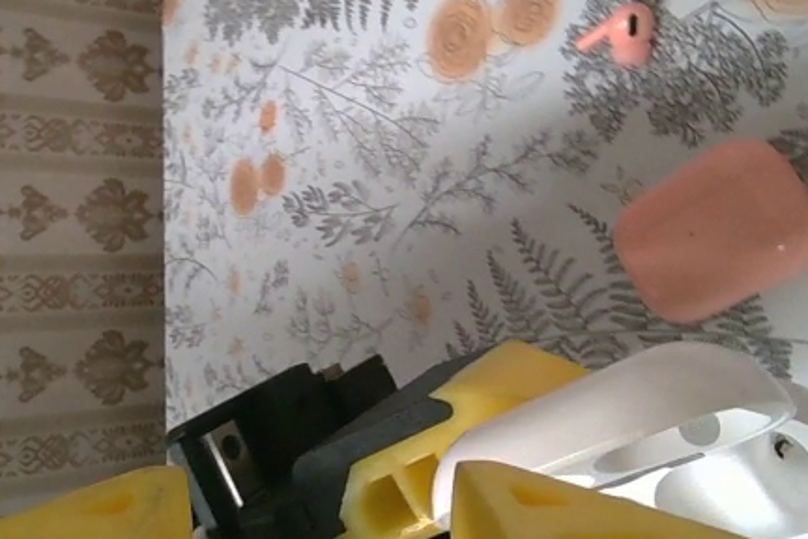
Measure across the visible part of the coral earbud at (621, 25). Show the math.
Real size: about 1.9 cm
Edge pixels: (612, 55), (630, 2)
Size in pixels = sqrt((630 - 612)^2 + (55 - 2)^2) = 56 px
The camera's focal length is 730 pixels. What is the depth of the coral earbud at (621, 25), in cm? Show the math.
Depth = focal length * real size / size in pixels = 730 * 1.9 / 56 = 24.8 cm
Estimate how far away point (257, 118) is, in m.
0.500
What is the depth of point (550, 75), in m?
0.296
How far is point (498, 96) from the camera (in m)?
0.319
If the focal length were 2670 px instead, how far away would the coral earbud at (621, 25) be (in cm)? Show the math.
Depth = focal length * real size / size in pixels = 2670 * 1.9 / 56 = 90.6 cm
